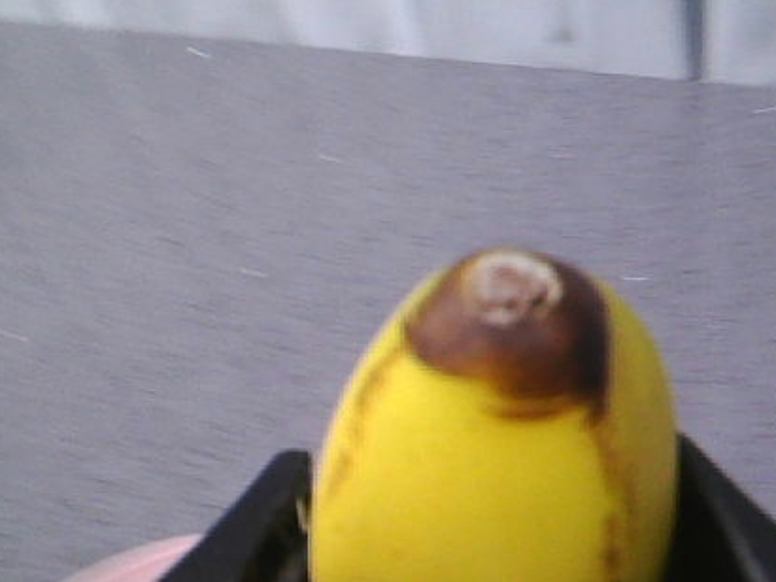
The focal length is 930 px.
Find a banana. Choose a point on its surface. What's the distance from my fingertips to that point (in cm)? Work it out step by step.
Where the fingertips would meet: at (490, 515), depth ≈ 11.7 cm
Banana: at (491, 522), depth ≈ 8.4 cm
Ahead = object depth − fingertip depth = 8.4 − 11.7 = -3.3 cm
Right of the fingertips ≈ -0.1 cm
Down from the fingertips ≈ -0.8 cm
Distance = √(ahead² + right² + down²) = √((-3.3)² + (-0.1)² + (-0.8)²) = 3.4 cm
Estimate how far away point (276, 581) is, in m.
0.09
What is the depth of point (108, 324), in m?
0.56
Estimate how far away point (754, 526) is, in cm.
9.0
